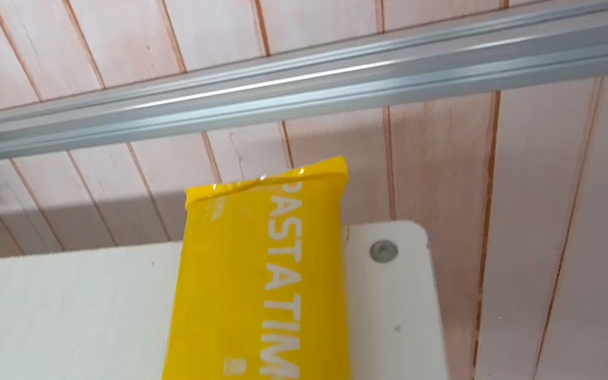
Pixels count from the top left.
Say the depth of the spot at [544, 192].
Answer: approximately 44.8 centimetres
For this image, determine the depth of the spot at [223, 46].
Answer: approximately 38.8 centimetres
Give me the depth of the spot at [575, 339].
Answer: approximately 54.9 centimetres
Range to the spot at [561, 375]?
Answer: approximately 58.4 centimetres
Find the depth of the spot at [441, 116].
Answer: approximately 41.1 centimetres
How far off is the spot at [78, 181] from whoever took this picture?
Answer: approximately 48.5 centimetres
